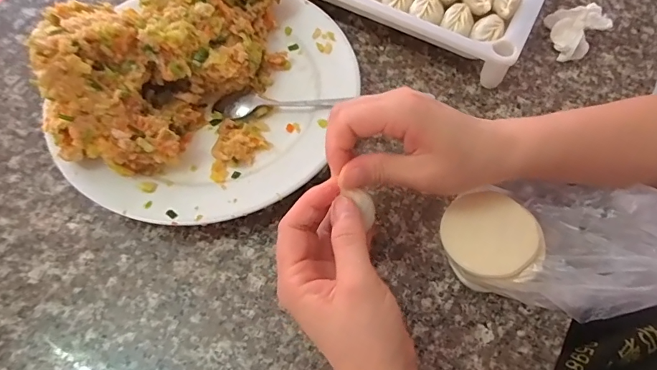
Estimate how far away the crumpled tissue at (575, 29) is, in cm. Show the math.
Edge pixels: (550, 41), (611, 19)
Actual size ≈ 6.2 cm
Size in pixels = √((611 - 550)² + (41 - 19)²) = 65 px
Focal length ≈ 430 px
Depth = focal length · actual size / size in pixels = 430 · 6.2 / 65 = 41.0 cm
